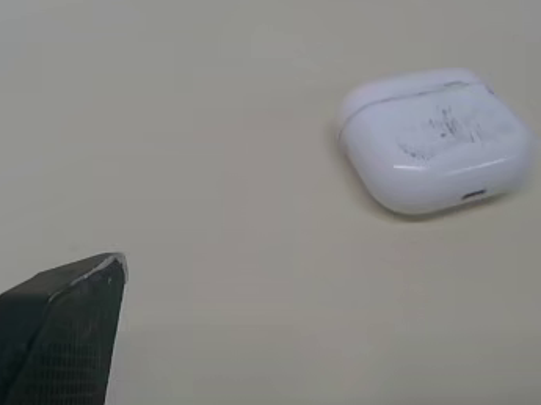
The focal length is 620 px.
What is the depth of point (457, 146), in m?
0.163
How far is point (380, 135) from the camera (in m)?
0.164
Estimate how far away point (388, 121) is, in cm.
16.5
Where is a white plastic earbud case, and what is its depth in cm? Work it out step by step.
Position in the image: (430, 140)
Endpoints: (351, 161), (516, 117)
Apparent span = sqrt((516 - 351)^2 + (161 - 117)^2) = 171 px
True span ≈ 4.7 cm
Distance = focal length * true span / apparent span = 620 * 4.7 / 171 = 17.0 cm
